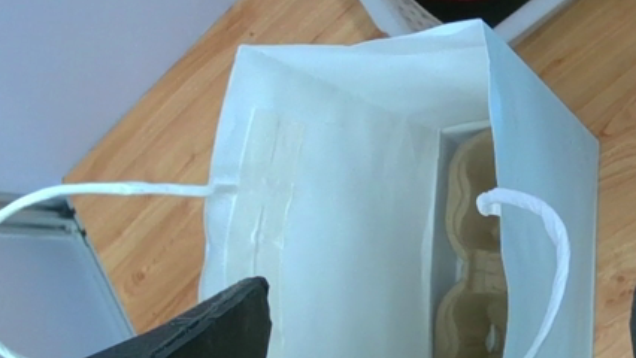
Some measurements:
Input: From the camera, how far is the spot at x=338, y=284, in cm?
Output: 36.0 centimetres
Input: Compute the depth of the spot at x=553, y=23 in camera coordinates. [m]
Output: 0.488 metres
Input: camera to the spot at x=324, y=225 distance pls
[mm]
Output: 349 millimetres
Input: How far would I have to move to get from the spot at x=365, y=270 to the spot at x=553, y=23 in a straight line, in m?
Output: 0.258 metres
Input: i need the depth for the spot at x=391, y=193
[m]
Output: 0.416 metres
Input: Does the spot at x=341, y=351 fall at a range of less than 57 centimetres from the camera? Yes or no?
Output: Yes
